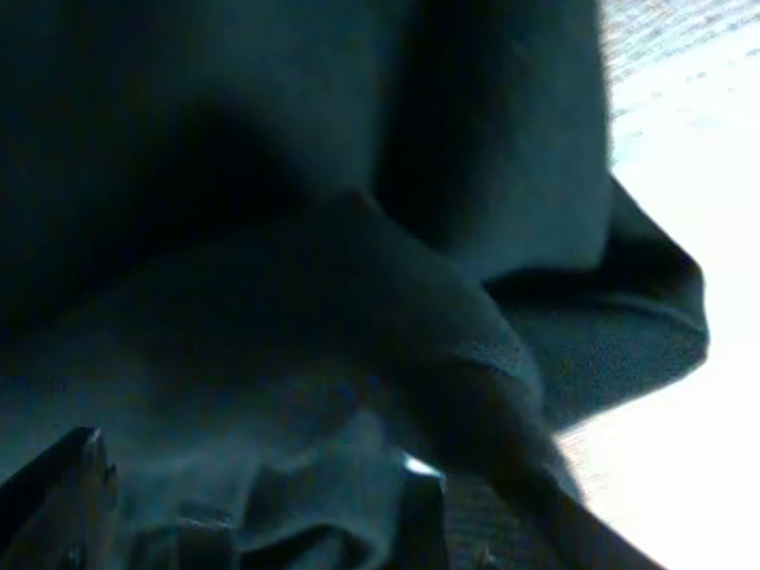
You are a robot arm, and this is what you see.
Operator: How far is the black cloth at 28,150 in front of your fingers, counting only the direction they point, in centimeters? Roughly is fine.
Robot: Looking down the gripper's axis, the fingertips are behind the black cloth at 28,150 by 6 cm.
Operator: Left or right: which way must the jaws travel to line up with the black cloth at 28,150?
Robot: To line up with the black cloth at 28,150, the gripper must shift left.
